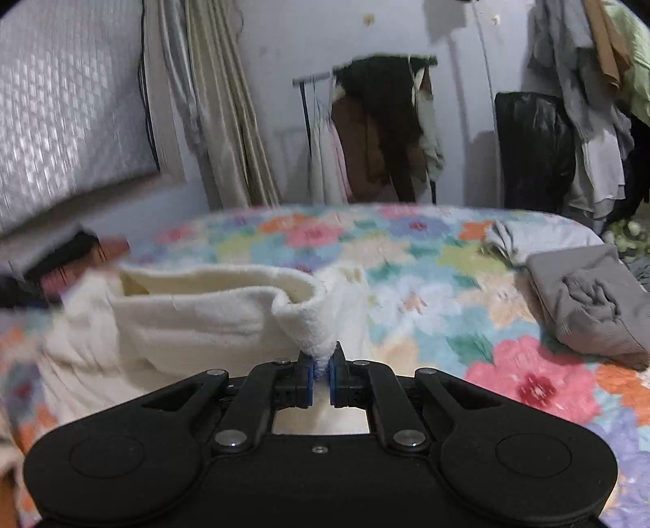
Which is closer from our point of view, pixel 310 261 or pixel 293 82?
pixel 310 261

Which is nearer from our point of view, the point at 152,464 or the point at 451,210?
the point at 152,464

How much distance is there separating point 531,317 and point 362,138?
100.7 centimetres

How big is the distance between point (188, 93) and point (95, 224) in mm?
831

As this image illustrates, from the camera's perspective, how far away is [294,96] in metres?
1.418

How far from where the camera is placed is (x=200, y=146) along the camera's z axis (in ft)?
4.897

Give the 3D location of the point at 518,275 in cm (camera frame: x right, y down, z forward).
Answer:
(28.2, -1.0, 36.4)

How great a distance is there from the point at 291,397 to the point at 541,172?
3.810 feet

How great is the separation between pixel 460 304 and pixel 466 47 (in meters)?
1.308

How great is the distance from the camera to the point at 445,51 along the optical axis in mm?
976

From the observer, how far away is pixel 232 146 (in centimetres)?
134.0

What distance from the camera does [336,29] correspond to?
1.112 metres

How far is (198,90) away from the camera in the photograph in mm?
1213

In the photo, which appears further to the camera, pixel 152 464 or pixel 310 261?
pixel 310 261

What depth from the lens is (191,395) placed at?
80 mm

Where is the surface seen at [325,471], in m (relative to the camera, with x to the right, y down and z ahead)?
(0.001, 0.035, 0.049)

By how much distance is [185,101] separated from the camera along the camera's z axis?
51.79 inches

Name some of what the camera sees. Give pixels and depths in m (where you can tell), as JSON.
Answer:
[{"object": "flowered bedspread", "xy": [427, 293], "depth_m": 0.373}, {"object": "cream garment", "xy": [195, 313]}]
